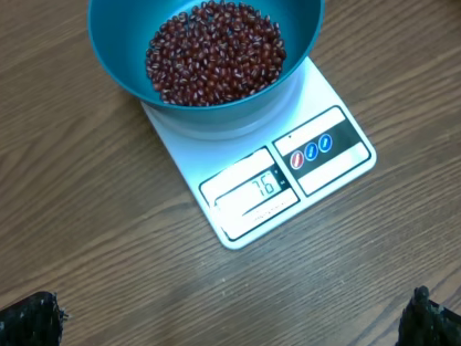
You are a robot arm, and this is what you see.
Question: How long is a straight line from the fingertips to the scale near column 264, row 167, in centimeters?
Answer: Close to 21.8 centimeters.

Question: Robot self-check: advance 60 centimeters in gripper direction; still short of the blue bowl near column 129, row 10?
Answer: No.

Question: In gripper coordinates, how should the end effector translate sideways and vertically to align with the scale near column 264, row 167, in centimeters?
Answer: Go 2.5 centimeters to the right and 4.8 centimeters down.

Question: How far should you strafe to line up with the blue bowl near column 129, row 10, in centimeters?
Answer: Estimate: 8.6 centimeters to the left.

